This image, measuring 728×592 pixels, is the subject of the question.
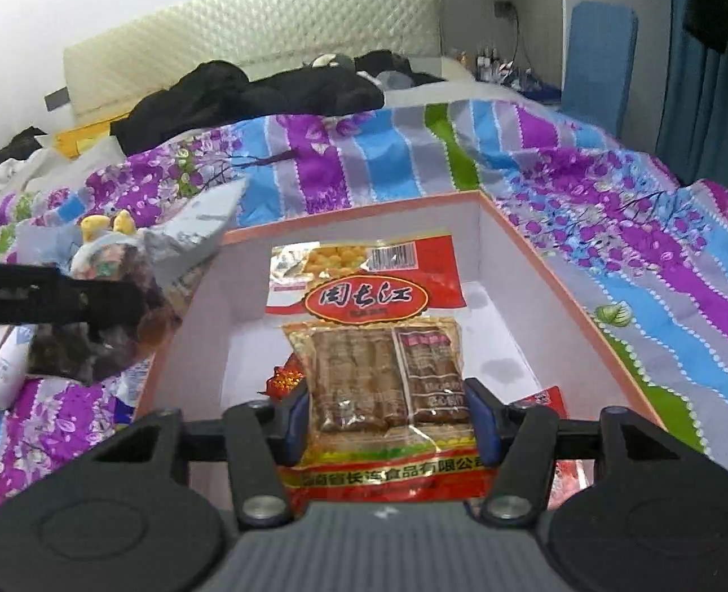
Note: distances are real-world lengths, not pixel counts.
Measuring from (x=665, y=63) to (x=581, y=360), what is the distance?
7.311 ft

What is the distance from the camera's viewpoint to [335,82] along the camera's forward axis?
893 mm

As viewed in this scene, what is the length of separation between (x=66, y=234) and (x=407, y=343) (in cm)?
66.5

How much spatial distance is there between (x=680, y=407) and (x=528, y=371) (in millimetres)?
155

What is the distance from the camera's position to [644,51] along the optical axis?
1.441 meters

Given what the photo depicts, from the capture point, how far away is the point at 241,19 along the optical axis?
1527 millimetres

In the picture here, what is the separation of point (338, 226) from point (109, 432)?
33.6 cm

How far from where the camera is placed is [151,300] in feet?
0.639

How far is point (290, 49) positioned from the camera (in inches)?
64.57

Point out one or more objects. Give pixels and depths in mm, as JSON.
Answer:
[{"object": "striped bedspread", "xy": [692, 299], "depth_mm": 390}, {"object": "pink box", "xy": [551, 288], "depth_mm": 299}]

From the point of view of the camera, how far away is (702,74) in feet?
4.371

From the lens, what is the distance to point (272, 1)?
4.935 ft

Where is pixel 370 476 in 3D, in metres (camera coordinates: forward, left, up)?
(0.117, -0.001, -0.054)

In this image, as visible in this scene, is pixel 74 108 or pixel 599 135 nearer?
pixel 599 135

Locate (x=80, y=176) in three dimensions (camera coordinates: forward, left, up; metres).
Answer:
(0.883, 0.749, 0.305)

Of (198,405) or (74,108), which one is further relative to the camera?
(74,108)

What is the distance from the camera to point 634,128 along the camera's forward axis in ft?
5.570

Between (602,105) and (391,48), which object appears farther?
(391,48)
